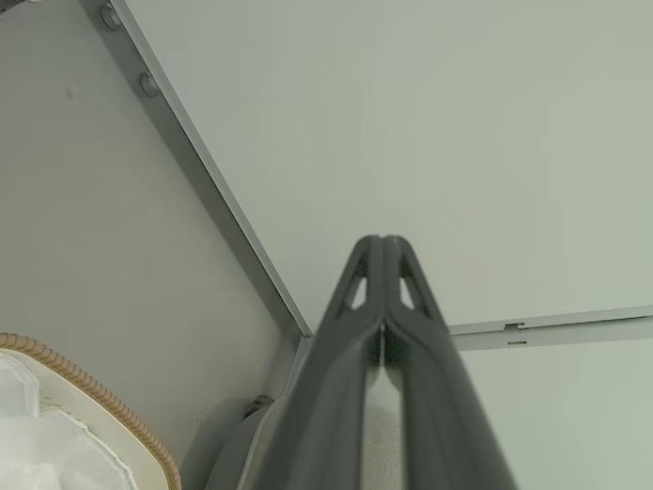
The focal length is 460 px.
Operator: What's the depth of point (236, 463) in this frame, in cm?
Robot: It's roughly 73.2cm from the lens.
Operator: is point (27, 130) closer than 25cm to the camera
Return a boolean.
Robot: False
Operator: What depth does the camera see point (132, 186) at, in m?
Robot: Close to 0.727m.
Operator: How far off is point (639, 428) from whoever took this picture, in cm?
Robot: 92.4cm, roughly.
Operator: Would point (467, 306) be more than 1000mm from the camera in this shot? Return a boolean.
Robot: False
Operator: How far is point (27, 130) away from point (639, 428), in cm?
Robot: 125.3cm or so.
